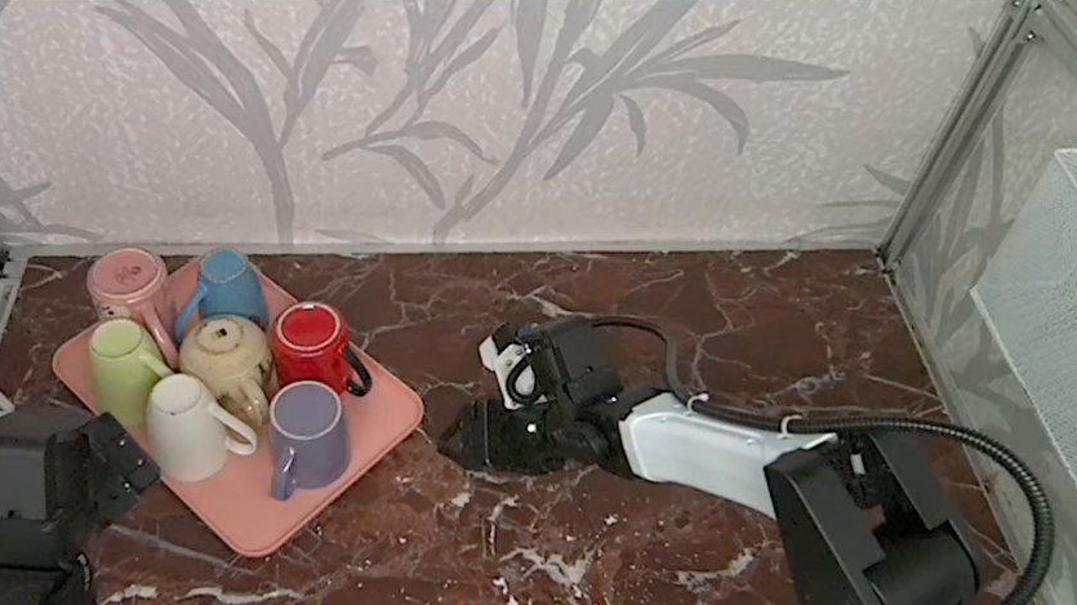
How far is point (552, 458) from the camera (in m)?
0.882
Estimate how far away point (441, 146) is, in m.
1.167
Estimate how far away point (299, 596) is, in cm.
94.2
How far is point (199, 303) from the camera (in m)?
1.103
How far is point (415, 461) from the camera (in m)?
1.040
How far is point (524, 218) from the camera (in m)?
1.245
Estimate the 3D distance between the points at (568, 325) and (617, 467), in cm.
13.2
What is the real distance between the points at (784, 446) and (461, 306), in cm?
62.3
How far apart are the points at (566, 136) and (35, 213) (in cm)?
68.8
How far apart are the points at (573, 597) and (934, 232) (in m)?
0.700
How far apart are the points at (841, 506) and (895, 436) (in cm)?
6.1
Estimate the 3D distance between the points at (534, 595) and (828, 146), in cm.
67.1
